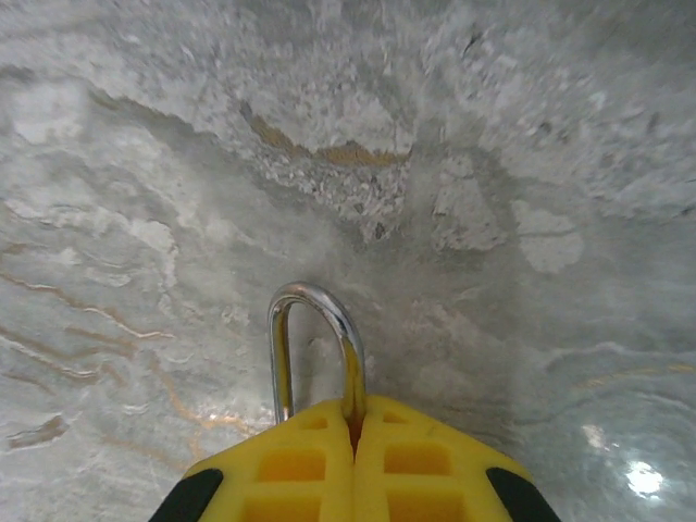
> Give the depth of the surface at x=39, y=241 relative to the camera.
around 11.5 centimetres
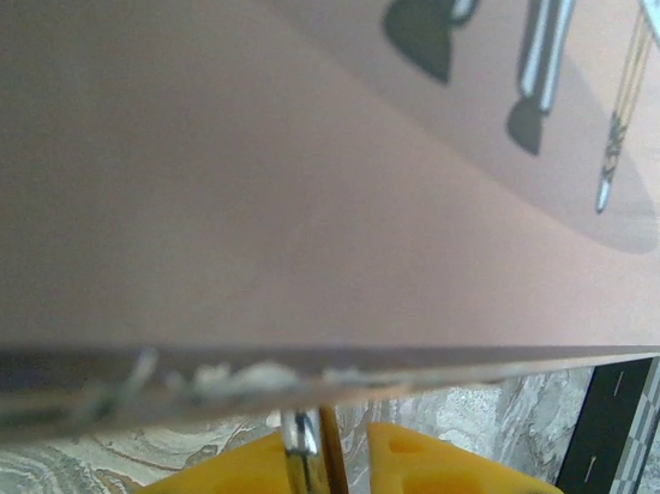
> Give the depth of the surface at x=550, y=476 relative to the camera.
around 39.6 centimetres
